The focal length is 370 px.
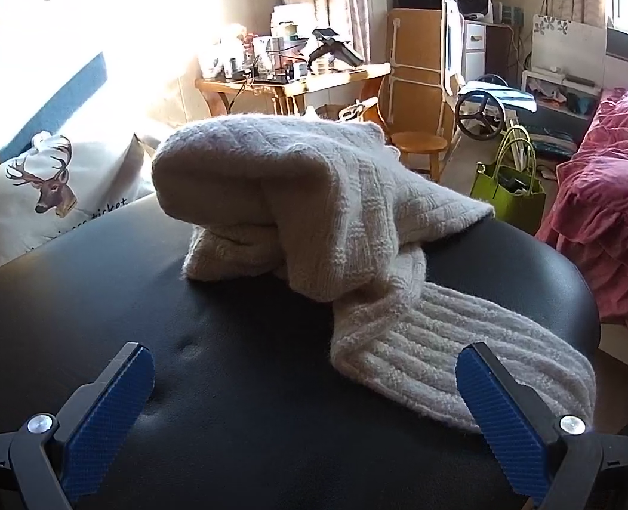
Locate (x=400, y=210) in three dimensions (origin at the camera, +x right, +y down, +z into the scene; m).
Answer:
(0.080, -0.041, 0.329)

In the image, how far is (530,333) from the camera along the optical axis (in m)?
0.24

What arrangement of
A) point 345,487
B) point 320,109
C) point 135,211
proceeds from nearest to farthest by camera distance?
point 345,487
point 135,211
point 320,109

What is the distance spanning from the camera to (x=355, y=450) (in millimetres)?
203

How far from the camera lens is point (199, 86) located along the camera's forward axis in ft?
4.05

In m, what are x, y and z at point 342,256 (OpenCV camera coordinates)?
(0.022, 0.001, 0.273)

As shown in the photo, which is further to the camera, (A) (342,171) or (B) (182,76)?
(B) (182,76)

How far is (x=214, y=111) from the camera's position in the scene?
132.5 cm

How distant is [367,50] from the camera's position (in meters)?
1.46

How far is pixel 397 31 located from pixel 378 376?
6.956ft

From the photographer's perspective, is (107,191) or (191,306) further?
(107,191)

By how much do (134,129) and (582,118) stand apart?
2.22m

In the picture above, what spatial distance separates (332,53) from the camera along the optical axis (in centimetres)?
112.6

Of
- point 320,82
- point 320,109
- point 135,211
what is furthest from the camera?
point 320,109

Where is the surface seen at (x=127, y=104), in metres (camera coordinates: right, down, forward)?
(-0.530, -0.427, 0.883)

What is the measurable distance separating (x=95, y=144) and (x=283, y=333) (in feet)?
2.52

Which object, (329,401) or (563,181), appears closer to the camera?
(329,401)

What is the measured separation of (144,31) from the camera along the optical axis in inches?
41.04

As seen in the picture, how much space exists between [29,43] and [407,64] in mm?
1850

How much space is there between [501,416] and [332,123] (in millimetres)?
334

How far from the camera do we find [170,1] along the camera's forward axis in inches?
41.39

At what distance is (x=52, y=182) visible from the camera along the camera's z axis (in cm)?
66.8

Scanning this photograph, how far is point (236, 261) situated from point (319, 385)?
0.14 meters
